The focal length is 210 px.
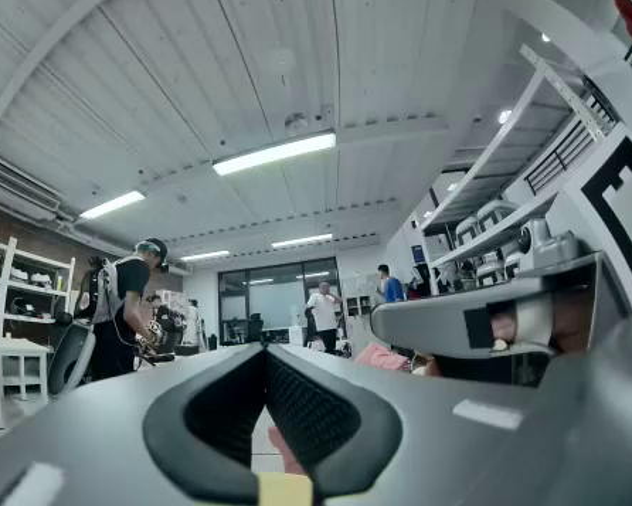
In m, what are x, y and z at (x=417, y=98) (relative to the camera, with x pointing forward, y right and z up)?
(1.980, 1.154, 1.593)

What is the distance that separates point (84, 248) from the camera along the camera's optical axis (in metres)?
2.80

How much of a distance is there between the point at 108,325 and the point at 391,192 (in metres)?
4.37

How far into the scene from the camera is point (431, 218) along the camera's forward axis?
2.22 meters

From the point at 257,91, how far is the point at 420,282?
5799 mm

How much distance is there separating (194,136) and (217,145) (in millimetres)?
283

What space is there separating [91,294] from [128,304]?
9.80 inches

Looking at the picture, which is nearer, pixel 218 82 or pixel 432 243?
pixel 218 82

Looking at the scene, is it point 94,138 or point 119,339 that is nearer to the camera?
point 119,339

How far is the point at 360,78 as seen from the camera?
5.535 ft

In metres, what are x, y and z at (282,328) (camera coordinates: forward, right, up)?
(5.596, -0.838, -2.025)

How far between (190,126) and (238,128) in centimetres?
51.4

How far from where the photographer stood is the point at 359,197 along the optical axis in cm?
399.8

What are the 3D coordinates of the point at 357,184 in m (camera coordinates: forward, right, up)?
(3.562, 0.717, 1.119)

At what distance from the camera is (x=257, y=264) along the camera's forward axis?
18.767 feet

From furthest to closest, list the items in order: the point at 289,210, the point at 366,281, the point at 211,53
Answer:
1. the point at 366,281
2. the point at 289,210
3. the point at 211,53

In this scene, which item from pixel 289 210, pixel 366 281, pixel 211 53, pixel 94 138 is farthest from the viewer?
pixel 366 281

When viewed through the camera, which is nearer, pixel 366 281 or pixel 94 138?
pixel 94 138

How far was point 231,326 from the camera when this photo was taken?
5511 millimetres

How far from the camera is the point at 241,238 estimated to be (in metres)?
4.65

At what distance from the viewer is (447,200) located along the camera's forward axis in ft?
6.09

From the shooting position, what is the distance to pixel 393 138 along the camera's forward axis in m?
2.28

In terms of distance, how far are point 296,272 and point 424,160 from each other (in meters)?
4.06
